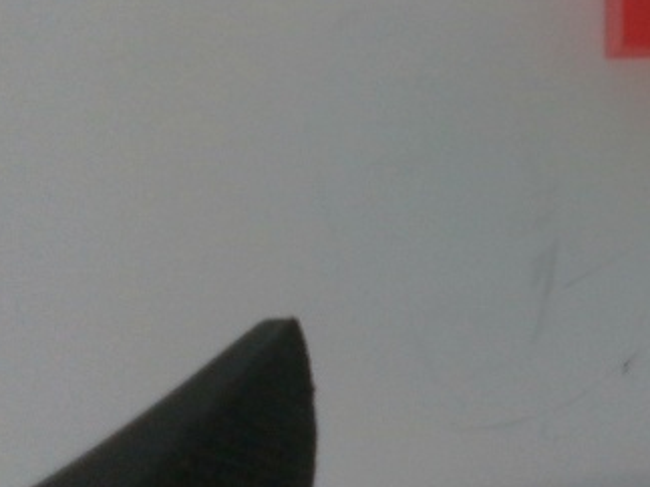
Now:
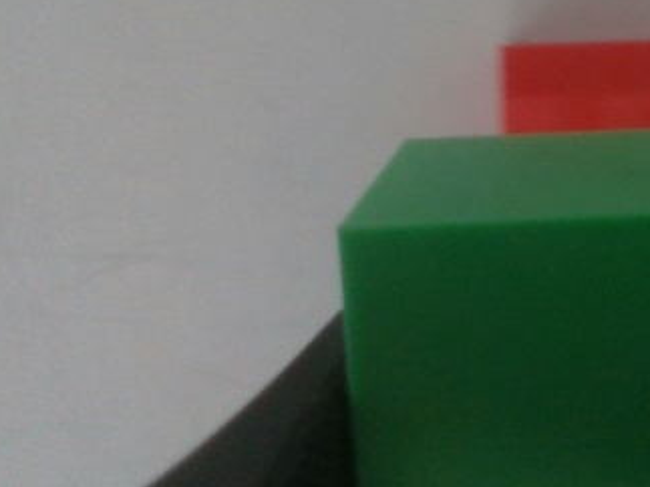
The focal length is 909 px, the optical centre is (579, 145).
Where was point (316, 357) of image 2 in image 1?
on the gripper
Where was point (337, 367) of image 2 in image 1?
on the gripper
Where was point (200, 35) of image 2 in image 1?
out of view
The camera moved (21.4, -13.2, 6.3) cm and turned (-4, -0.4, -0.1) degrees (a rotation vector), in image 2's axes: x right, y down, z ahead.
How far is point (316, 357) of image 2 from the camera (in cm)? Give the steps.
In image 1: it moves with the camera, so can't triangulate
Depth by eye ≈ 10.1 cm
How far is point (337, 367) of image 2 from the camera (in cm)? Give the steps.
In image 1: it moves with the camera, so can't triangulate
Depth by eye ≈ 9.9 cm
